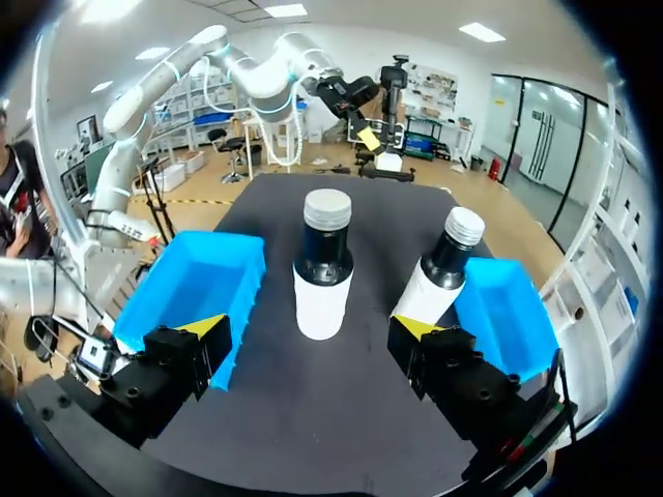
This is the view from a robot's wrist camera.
In the picture, is the bottle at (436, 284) further left or further right than the cap at (327, 207)?
A) right
B) left
A)
To put the bottle at the cap at (327, 207), which way in the frame must it move? Choose up or down.
A) up
B) down
A)
Is the cap at (327, 207) too big across to fit between gripper fingers set to 5.1 cm?
A) Yes
B) No
B)
